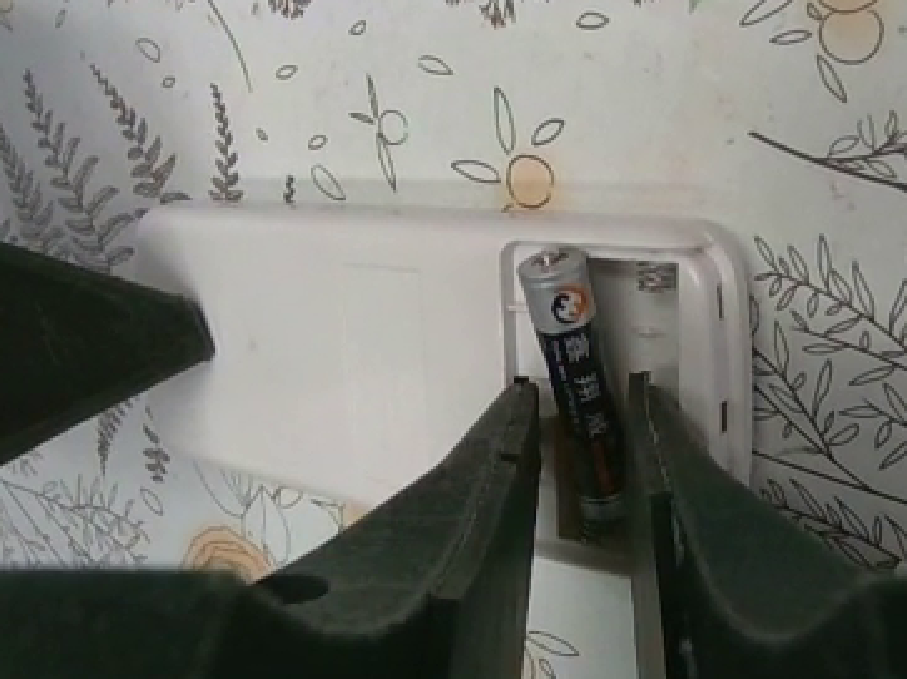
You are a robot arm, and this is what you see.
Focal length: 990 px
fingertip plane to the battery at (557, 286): 1 cm.
